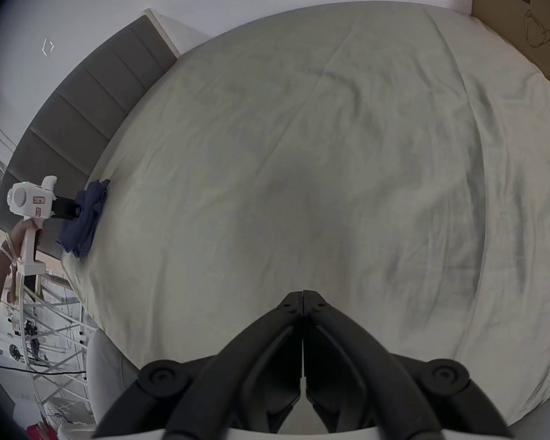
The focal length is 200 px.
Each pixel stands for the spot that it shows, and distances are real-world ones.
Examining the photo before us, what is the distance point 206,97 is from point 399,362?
0.461 m

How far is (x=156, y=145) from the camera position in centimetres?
34.9

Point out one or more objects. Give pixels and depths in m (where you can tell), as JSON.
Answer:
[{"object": "large cardboard box", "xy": [536, 10]}, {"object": "wrinkled sheet", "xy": [329, 158], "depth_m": 0.189}, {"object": "shirt", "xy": [86, 222]}]

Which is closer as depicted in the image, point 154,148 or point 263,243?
point 263,243

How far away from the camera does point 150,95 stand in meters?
0.601

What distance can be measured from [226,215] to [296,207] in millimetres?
76

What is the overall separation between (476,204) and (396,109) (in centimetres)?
13.8

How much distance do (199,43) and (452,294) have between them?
1.316 meters

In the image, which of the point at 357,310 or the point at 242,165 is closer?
the point at 357,310

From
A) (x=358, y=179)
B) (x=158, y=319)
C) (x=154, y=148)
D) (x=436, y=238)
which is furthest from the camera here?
(x=154, y=148)

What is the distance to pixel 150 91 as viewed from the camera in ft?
2.111

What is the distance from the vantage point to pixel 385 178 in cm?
15.9

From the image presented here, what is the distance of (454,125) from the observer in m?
0.146

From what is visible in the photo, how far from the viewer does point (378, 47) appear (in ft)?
0.791

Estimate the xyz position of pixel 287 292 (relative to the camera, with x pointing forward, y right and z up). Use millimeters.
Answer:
(158, 9, -59)

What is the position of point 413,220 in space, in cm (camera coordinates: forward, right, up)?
(13.8, 11.1, -0.1)

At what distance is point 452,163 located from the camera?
0.448 feet

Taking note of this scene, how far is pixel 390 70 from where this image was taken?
0.208m
